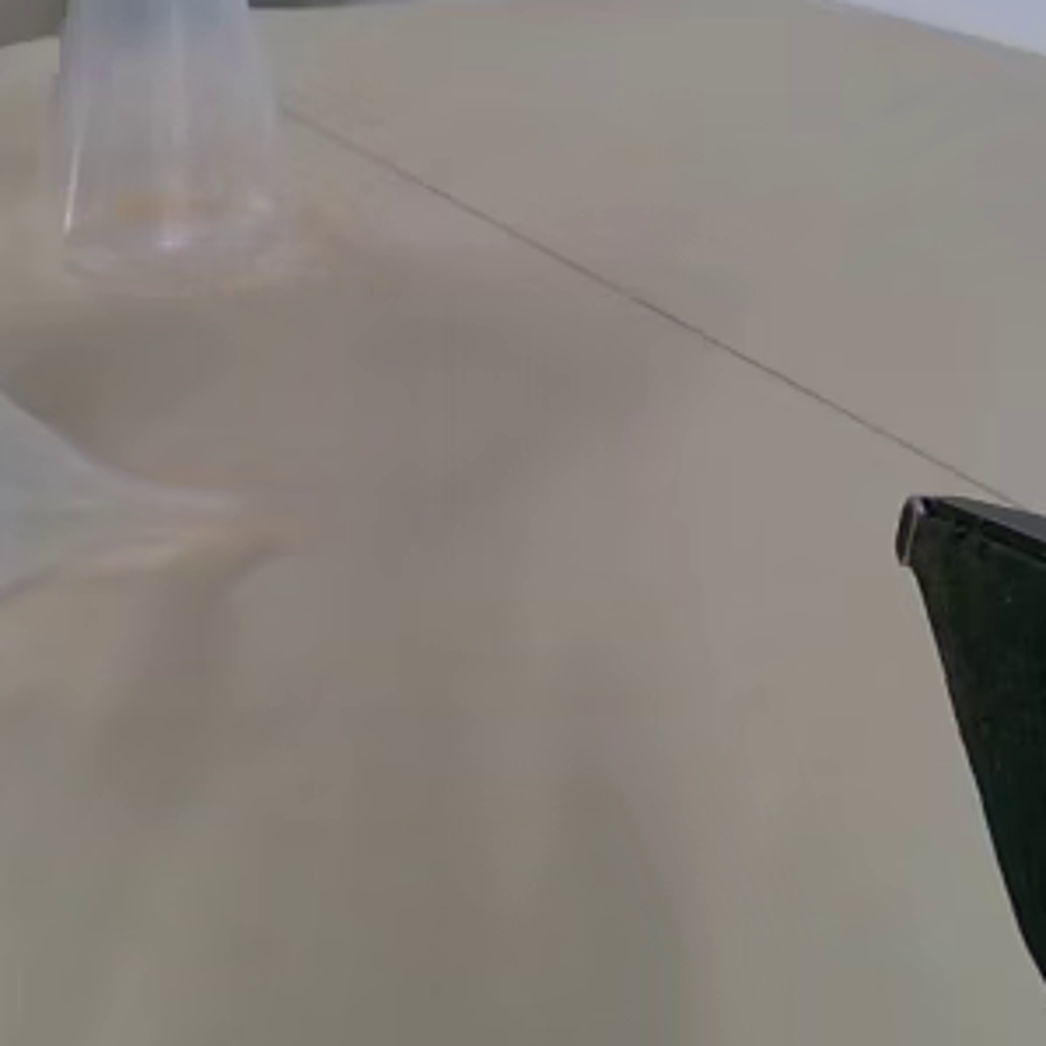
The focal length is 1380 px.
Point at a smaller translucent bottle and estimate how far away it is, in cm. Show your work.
Pixel: (166, 117)
Endpoints: (62, 56), (257, 33)
Size in the image = sqrt((257 - 62)**2 + (56 - 33)**2) = 196 px
Real size ~ 5.8 cm
Distance = focal length * real size / size in the image = 1380 * 5.8 / 196 = 40.8 cm
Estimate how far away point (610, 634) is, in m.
0.279
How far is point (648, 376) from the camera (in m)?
0.392
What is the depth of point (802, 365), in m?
0.397
